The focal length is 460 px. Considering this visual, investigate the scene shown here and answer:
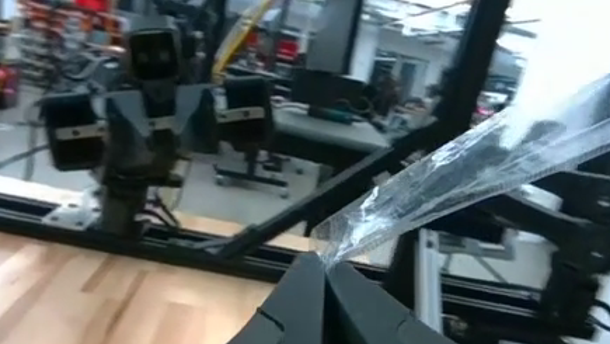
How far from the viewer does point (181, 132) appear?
34.0 cm

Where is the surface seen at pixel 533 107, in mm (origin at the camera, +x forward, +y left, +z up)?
(106, -51, 14)

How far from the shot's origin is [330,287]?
8.8cm

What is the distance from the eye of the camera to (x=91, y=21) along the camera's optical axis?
4.73 m

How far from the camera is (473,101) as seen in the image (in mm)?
520

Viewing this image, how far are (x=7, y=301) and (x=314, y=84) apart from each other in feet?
2.88

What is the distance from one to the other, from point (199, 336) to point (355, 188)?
244 mm

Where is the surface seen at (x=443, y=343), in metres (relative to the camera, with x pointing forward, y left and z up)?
(0.065, -0.020, -0.025)

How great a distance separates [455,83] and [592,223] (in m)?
0.27

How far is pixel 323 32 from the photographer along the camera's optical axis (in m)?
1.06

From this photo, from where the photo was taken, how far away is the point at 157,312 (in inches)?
17.12

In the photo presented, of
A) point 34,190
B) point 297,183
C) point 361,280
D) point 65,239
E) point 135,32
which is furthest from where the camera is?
point 297,183

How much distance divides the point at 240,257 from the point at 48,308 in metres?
0.22

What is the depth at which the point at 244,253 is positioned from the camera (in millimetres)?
548

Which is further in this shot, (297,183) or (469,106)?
(297,183)

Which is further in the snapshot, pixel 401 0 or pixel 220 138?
pixel 401 0

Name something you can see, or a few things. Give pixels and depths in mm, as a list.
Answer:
- wrapped toothbrush (499, 150): 104 mm

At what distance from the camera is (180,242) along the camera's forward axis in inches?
21.34
